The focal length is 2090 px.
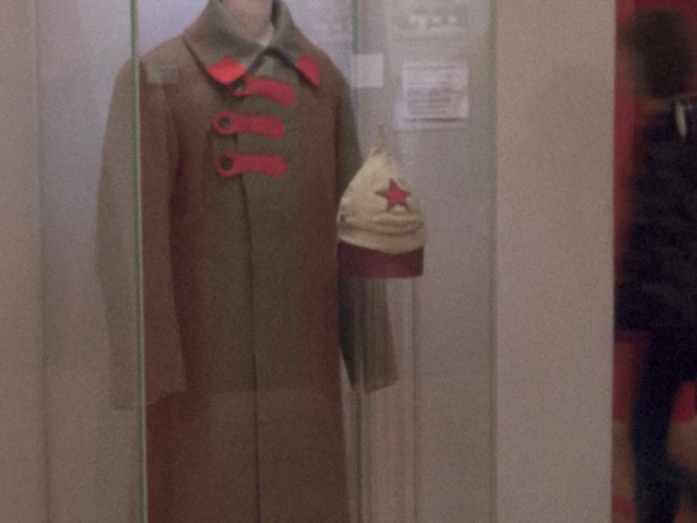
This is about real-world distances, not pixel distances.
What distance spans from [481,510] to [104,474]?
0.70 m

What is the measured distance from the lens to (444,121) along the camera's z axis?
12.4 ft

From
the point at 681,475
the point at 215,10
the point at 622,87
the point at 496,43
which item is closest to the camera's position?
the point at 215,10

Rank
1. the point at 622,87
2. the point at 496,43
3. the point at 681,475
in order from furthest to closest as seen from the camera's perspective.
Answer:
the point at 622,87
the point at 681,475
the point at 496,43

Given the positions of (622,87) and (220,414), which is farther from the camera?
(622,87)

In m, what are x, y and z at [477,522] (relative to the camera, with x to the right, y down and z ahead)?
(0.24, 0.48, 3.87)

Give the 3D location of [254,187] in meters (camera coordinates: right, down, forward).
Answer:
(-0.17, -0.13, 3.73)

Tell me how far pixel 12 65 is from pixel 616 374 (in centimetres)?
367

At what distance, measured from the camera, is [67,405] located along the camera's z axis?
4054 millimetres

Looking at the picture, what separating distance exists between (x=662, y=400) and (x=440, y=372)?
1882mm

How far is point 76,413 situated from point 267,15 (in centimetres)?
87

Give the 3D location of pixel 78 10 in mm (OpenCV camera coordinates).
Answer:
(-499, -464, 3847)

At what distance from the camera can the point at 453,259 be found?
3.81 m

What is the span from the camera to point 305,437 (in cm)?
378

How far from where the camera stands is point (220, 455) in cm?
373

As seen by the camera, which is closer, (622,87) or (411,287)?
(411,287)

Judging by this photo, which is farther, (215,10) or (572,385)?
(572,385)

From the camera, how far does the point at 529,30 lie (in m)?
4.50

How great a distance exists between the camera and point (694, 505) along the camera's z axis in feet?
18.7

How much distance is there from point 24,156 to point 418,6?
2.98 ft

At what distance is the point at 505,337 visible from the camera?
4.53 metres

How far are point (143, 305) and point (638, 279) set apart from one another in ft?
7.09

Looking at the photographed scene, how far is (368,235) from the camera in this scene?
3.78 meters
